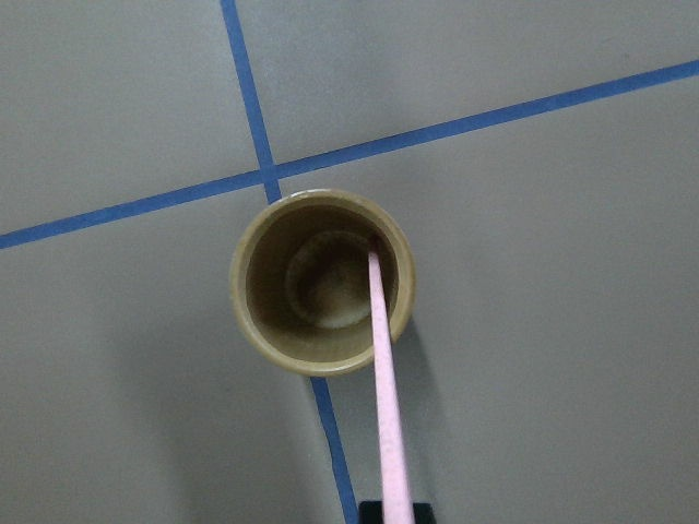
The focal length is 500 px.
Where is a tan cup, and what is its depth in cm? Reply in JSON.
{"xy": [299, 268], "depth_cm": 30.5}
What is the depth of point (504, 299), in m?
0.346
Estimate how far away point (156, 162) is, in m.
0.351
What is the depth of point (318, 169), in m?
0.349
